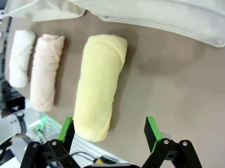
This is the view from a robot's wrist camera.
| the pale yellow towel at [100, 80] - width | 2.8 inches |
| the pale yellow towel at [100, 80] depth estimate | 8.4 inches |
